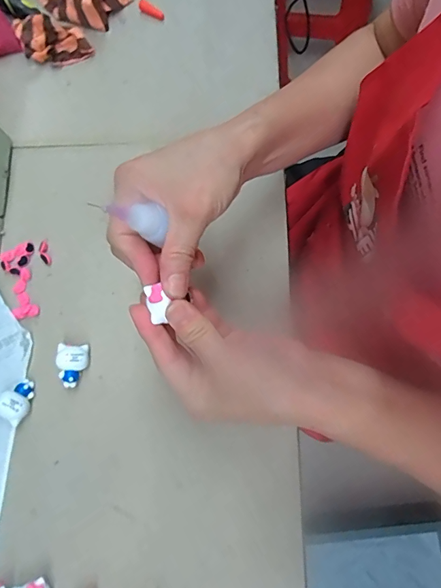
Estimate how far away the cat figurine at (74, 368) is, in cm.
35.8
